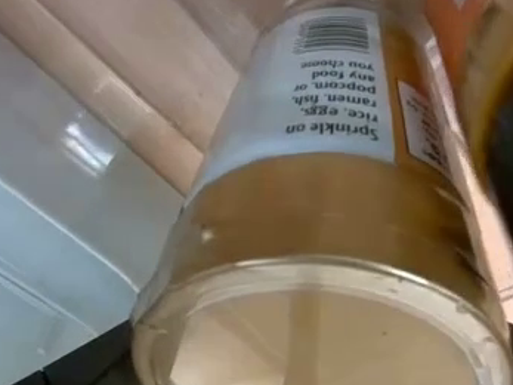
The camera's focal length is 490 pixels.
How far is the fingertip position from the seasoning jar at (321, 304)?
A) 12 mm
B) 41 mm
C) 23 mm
B
